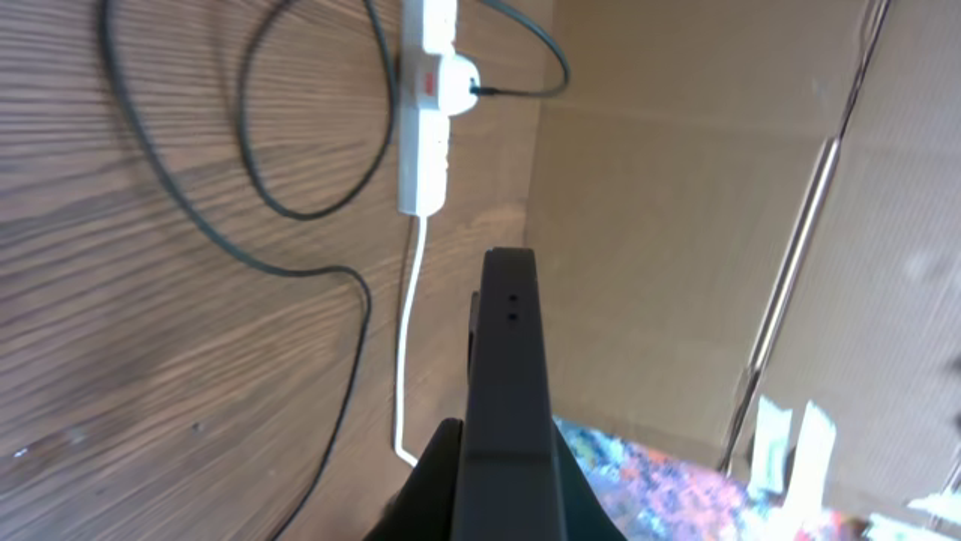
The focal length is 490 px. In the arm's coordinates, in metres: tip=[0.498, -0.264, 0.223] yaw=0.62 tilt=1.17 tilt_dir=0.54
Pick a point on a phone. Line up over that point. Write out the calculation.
Phone: pixel (508, 376)
Where the gripper would land: left of the image
Offset right in the image ≈ 0.000 m
Offset up in the image ≈ 0.020 m
Image right, in the arm's axes = (cos(yaw), sin(yaw)) = (cos(0.62), sin(0.62)) = (0.814, 0.581)
Image up, in the arm's axes = (-sin(yaw), cos(yaw)) = (-0.581, 0.814)
Move = offset right × image right + offset up × image up = 0.000 × (0.814, 0.581) + 0.020 × (-0.581, 0.814) = (-0.012, 0.016) m
Goal = tip + move = (0.498, -0.264) + (-0.012, 0.016) = (0.486, -0.248) m
Length of the move = √((-0.012)² + 0.016²) = 0.02000 m
Lined up before the move (within 0.02 m)? 0.02000 ≥ 0.02, so no
